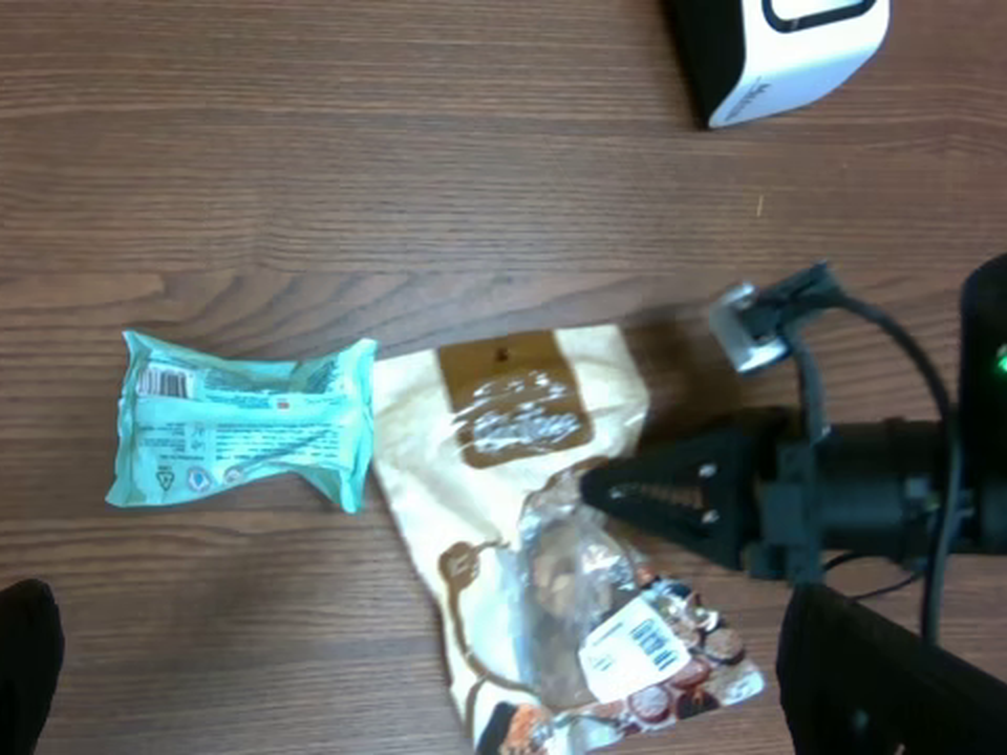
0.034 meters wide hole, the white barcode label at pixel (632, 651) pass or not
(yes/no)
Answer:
no
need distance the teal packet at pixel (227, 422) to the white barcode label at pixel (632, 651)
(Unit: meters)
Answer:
0.246 meters
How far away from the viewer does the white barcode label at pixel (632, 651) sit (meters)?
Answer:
0.366 meters
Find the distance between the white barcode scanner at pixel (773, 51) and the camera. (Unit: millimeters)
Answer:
347 millimeters
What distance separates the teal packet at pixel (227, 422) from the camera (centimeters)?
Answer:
32.0 centimeters
